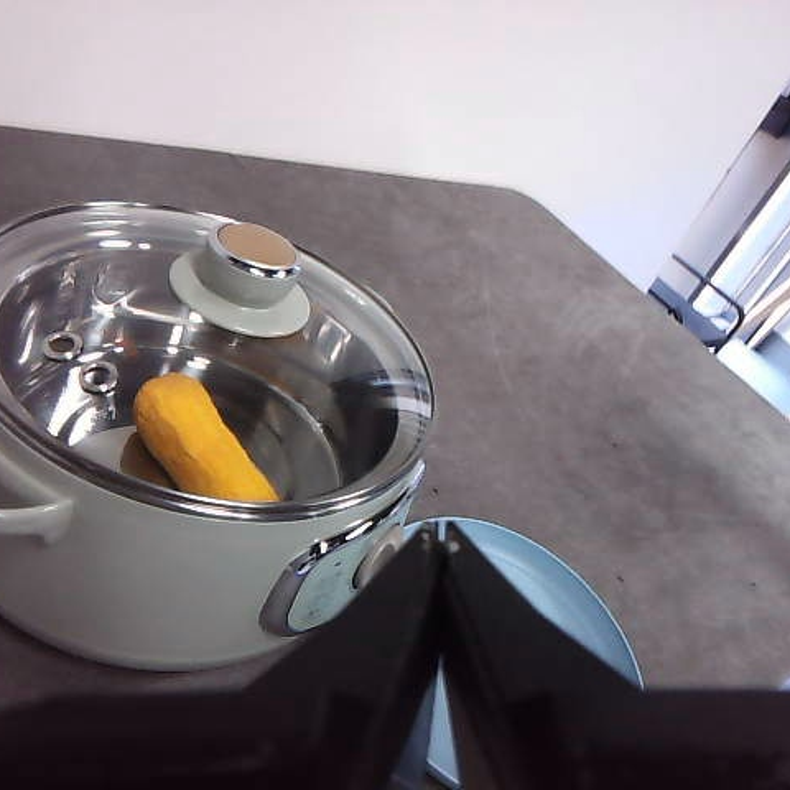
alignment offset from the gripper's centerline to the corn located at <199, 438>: 124 mm left; 86 mm down
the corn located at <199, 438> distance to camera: 391 mm
